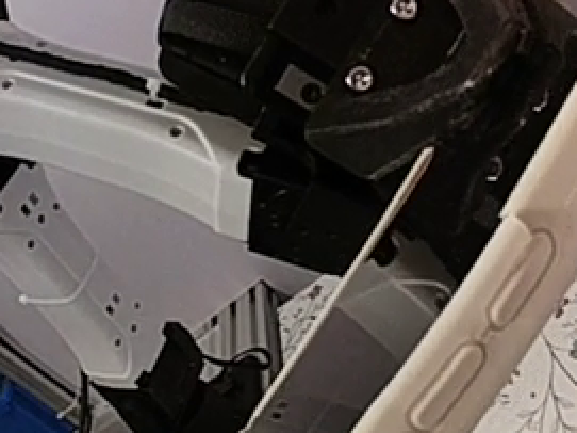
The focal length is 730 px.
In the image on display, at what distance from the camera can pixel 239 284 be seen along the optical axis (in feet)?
2.727

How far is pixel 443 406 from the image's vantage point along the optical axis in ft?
0.254

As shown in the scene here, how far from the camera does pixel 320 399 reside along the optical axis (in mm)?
117

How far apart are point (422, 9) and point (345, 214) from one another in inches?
5.70

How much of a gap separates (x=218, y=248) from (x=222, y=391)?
0.583 ft

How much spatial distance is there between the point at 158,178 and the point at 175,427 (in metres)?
0.304

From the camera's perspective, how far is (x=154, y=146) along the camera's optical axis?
0.340m

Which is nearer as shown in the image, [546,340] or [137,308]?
[546,340]

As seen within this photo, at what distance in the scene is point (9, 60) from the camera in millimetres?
363

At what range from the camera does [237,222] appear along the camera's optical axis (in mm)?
338

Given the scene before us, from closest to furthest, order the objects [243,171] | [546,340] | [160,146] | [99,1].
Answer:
[243,171] < [160,146] < [546,340] < [99,1]

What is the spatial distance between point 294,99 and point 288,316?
0.553 meters

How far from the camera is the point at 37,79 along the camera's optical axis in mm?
354

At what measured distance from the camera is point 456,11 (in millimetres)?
149

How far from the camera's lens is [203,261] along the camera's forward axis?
0.810 meters

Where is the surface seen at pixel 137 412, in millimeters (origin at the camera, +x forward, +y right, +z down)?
(565, -121, 159)

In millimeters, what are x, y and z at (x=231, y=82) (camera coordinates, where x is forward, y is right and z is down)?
(288, -23, -54)

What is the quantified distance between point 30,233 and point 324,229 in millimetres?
226

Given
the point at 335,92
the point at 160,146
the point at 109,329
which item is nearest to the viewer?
the point at 335,92

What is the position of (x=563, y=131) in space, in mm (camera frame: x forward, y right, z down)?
(75, 30, -9)

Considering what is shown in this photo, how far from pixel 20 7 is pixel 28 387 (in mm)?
471

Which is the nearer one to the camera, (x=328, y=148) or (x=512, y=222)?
(x=512, y=222)

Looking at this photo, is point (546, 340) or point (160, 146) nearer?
point (160, 146)
